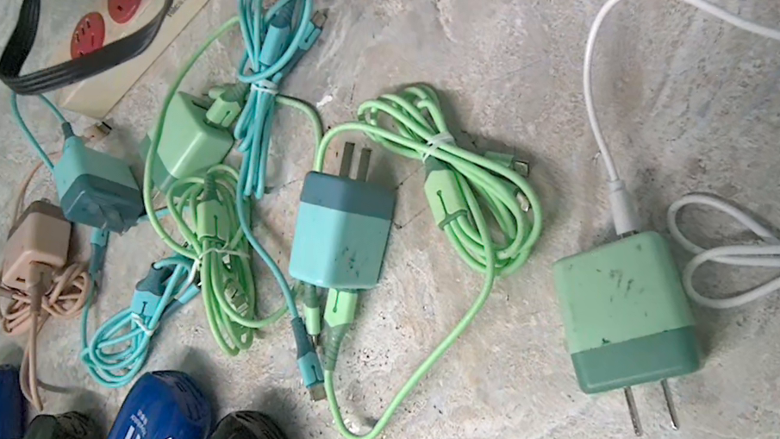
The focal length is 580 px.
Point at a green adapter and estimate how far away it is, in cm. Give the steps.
Location: (630, 327)
Opposite edges: (564, 327), (686, 297)
Size in the image = sqrt((686 - 564)^2 + (327 - 297)^2) = 126 px
Physical size: about 4.2 cm
Distance from the camera = focal length * physical size / size in the image = 580 * 4.2 / 126 = 19.3 cm
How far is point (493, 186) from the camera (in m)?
0.246
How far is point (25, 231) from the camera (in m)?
0.397
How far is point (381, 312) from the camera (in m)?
0.280
